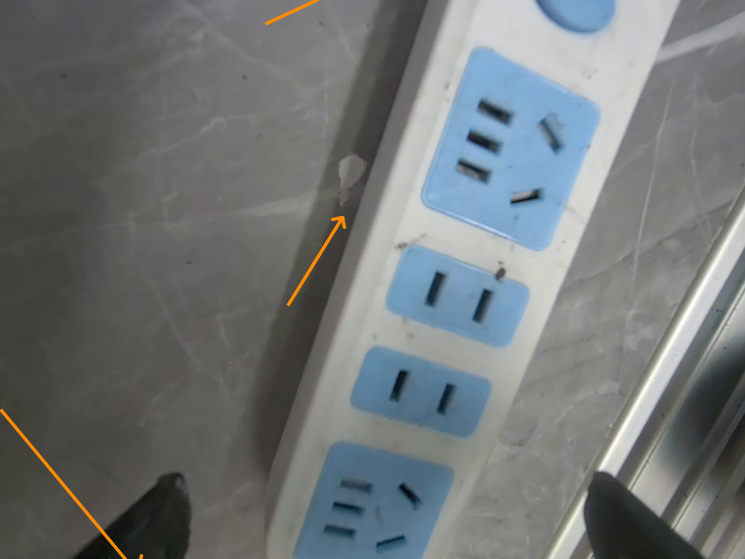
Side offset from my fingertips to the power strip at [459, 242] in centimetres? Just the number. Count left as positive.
-1.8
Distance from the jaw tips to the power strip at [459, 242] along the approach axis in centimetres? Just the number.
2.8
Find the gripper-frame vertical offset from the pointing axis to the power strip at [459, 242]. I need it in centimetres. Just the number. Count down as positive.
-4.7
